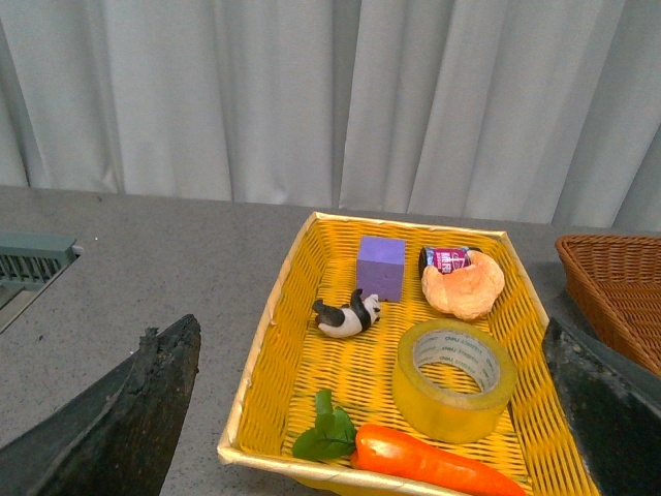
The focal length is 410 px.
For pointing straight at the tape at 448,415, is the needed shift up or down in the camera frame?
A: up
B: down
B
How far the fingers are from the basket at 292,362?
A: 33.0 cm
B: 15.6 cm
C: 7.4 cm
D: 69.7 cm
A
Approach-axis distance from fingertips to the tape, please.
A: 7.8 cm
B: 4.0 cm
C: 15.2 cm
D: 29.5 cm
C
L/R offset to the tape from the tips?
A: 9.0 cm left
B: 9.0 cm right
B
